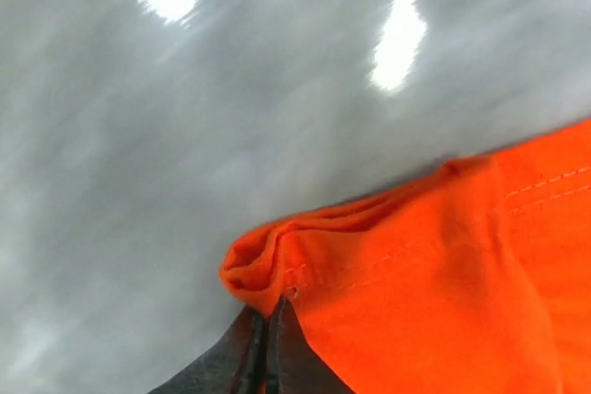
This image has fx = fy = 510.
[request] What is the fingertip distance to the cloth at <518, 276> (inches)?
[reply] Approximately 2.8 in.
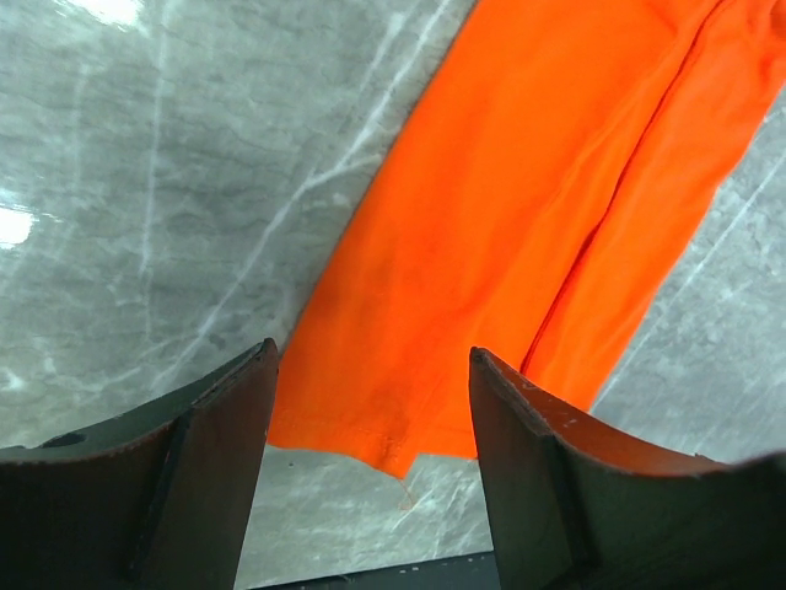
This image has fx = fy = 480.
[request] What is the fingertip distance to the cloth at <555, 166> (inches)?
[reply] Approximately 6.5 in.
